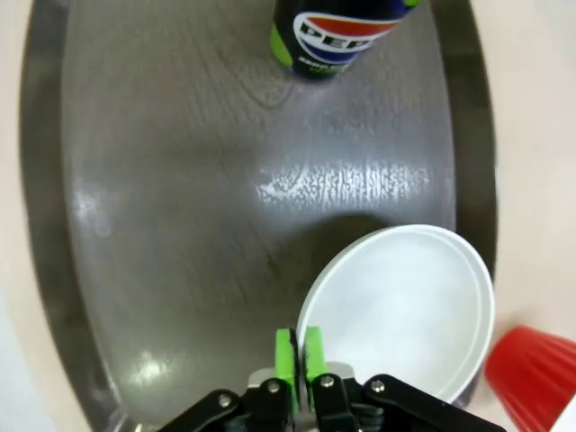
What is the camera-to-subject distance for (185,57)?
165 mm

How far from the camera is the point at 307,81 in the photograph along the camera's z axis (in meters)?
0.174

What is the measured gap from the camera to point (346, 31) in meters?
0.100

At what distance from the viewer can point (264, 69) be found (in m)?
0.171

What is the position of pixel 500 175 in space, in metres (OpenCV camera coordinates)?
(0.154, -0.033, 0.200)

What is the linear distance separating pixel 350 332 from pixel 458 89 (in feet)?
0.534

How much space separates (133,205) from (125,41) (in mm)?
100

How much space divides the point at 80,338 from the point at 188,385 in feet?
0.260

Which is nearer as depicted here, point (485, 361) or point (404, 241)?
point (404, 241)

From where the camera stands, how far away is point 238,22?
0.542 ft

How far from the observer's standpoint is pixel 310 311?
13.3cm

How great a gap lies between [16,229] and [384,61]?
0.859 ft

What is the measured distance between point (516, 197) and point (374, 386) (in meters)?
0.201

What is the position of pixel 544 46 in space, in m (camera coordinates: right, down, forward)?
(0.224, -0.152, 0.190)

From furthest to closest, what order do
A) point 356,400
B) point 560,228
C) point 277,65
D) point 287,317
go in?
point 560,228 → point 287,317 → point 277,65 → point 356,400

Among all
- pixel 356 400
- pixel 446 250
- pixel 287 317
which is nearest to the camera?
pixel 356 400

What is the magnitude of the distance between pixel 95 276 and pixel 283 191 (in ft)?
0.419

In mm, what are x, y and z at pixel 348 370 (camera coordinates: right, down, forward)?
(20, 50, 100)

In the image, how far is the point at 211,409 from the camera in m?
0.080

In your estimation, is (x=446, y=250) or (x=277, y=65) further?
(x=277, y=65)

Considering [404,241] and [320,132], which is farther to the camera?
[320,132]

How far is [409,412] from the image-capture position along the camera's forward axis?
7.3 centimetres

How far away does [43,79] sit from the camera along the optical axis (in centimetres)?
14.6
